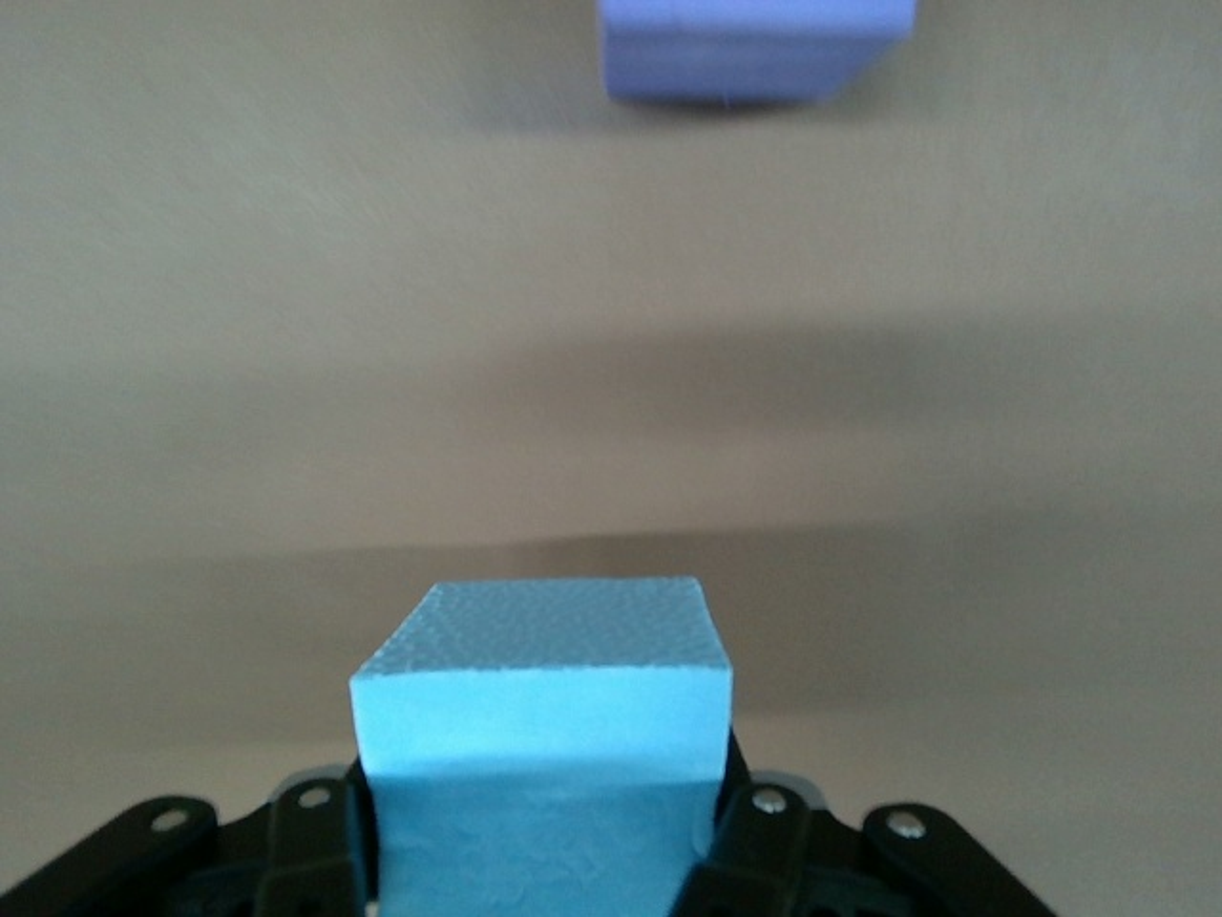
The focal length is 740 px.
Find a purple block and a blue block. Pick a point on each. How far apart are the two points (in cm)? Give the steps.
Purple block: pixel (755, 46), depth ≈ 15.2 cm
Blue block: pixel (545, 734), depth ≈ 11.4 cm
Difference across the image ≈ 13.4 cm
Depth difference = 15.2 − 11.4 = 3.8 cm
Distance = √(difference across the image² + depth difference²) = √(13.4² + 3.8²) = 13.9 cm
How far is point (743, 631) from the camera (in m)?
0.234
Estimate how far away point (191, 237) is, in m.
0.202
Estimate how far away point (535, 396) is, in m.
0.215
